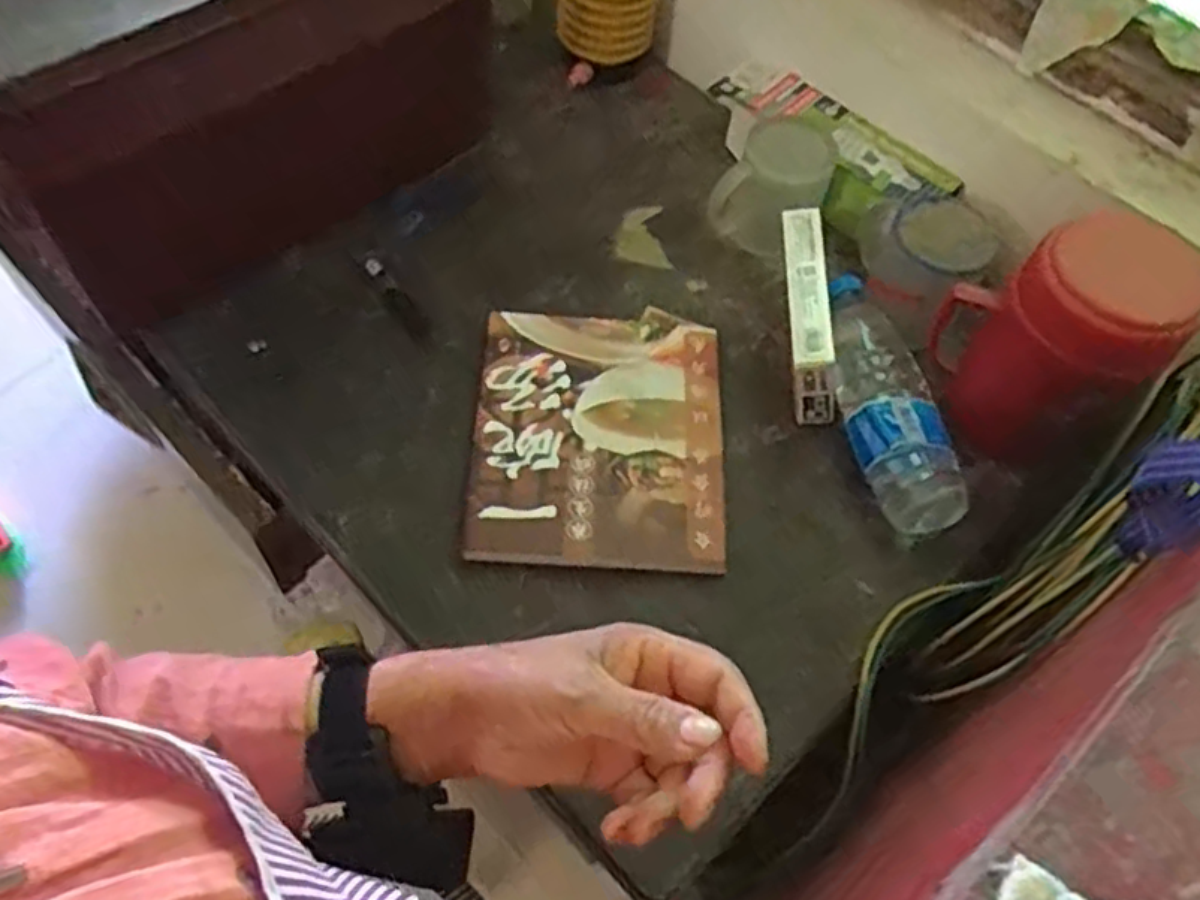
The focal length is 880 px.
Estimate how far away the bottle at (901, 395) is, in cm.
67.7
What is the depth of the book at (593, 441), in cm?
67.1
